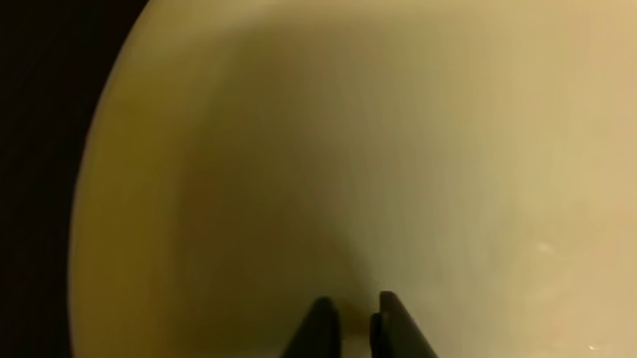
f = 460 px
Q: what depth is the spot at pixel <147, 97> at
A: roughly 0.093 metres
Q: what depth is the spot at pixel <137, 144> at
A: roughly 0.093 metres
Q: what depth is the spot at pixel <34, 104> at
A: roughly 0.096 metres
Q: what depth is the spot at pixel <293, 137> at
A: roughly 0.100 metres
Q: what depth is the spot at pixel <199, 45> at
A: roughly 0.095 metres
Q: what depth is the spot at pixel <237, 154> at
A: roughly 0.098 metres
Q: Camera distance of the spot at pixel <31, 190>?
A: roughly 0.096 metres
Q: From the spot at pixel <147, 97>, how far is the spot at pixel <199, 45>?
A: roughly 0.015 metres
